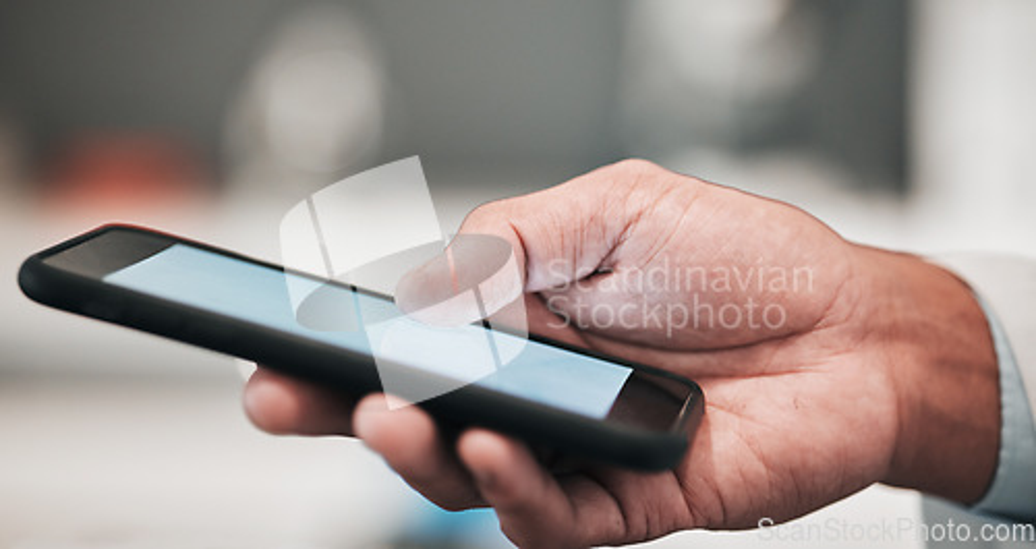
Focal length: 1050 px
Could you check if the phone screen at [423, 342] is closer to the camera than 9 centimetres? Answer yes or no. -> no
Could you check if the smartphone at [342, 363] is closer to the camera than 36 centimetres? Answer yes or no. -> yes
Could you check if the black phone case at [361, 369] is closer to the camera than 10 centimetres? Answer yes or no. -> no
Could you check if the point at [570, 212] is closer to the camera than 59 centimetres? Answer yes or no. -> yes
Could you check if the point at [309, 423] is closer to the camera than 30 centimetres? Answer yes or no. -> yes
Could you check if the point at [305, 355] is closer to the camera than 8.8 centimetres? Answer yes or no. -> no
